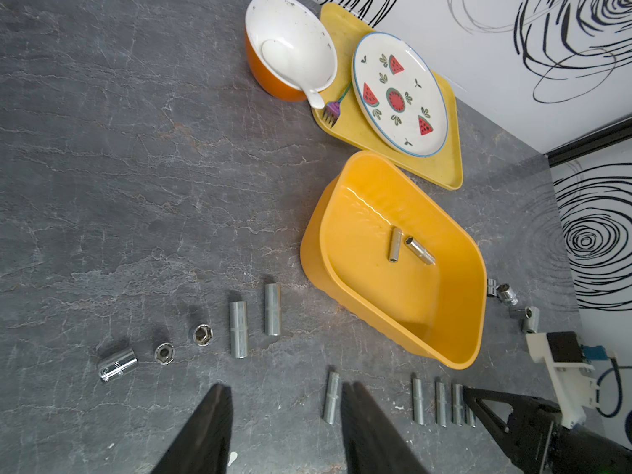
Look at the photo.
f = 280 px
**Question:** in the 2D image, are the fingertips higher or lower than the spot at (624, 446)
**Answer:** In the 2D image, the fingertips appear higher than the spot at (624, 446).

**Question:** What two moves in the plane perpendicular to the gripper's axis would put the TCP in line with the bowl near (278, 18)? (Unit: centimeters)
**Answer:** In the end effector's frame, pointing the fingers straight at the bowl near (278, 18) calls for a shift of 0.9 centimeters left and 15.2 centimeters up.

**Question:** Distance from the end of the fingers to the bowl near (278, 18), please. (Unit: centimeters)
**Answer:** The fingertips are 38.2 centimeters from the bowl near (278, 18).

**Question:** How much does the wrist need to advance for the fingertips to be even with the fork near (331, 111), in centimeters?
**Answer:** About 36.0 centimeters.

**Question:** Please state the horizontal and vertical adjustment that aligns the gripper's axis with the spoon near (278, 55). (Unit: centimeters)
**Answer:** In gripper coordinates, pointing the fingers straight at the spoon near (278, 55) calls for a shift of 0.9 centimeters left and 11.6 centimeters up.

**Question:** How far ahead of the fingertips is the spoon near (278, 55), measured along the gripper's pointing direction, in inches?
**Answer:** 14.0 inches in the pointing direction.

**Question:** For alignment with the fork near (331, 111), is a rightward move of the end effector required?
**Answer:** Yes

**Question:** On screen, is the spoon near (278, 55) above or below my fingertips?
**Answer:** In the image, the spoon near (278, 55) is above the fingertips.

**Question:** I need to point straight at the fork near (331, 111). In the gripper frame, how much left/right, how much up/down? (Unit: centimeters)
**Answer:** In the gripper frame, pointing the fingers straight at the fork near (331, 111) calls for a shift of 6.4 centimeters right and 5.4 centimeters up.

